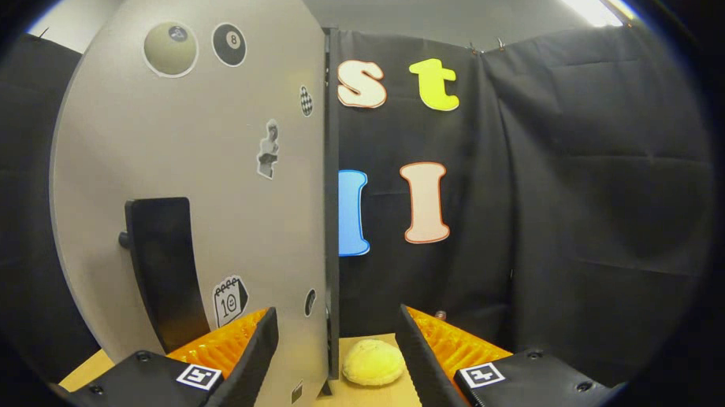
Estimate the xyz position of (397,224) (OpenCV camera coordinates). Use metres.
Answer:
(0.120, 0.082, 0.856)

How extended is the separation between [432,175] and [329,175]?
0.551 m

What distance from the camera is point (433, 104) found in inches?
32.25

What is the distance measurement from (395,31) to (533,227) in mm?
981

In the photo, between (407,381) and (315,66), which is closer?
(315,66)

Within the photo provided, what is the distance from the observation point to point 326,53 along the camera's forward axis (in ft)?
1.190

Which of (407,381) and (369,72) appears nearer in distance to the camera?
(407,381)

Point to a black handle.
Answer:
[165,271]

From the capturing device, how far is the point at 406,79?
80.0cm

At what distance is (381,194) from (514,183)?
0.480 meters

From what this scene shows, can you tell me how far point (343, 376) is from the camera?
549 mm

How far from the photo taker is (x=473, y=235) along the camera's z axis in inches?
33.40

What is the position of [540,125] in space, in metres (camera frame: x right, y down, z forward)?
(0.605, -0.296, 0.650)

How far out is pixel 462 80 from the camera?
2.670 feet

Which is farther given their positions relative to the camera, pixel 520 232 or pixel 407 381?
pixel 520 232

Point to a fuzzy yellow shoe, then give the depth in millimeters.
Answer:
(373, 362), 544 millimeters

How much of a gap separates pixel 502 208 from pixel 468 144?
0.943ft

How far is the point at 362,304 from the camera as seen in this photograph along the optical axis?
87.1 cm

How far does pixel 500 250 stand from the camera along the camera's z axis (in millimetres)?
814

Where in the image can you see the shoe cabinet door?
(208,176)
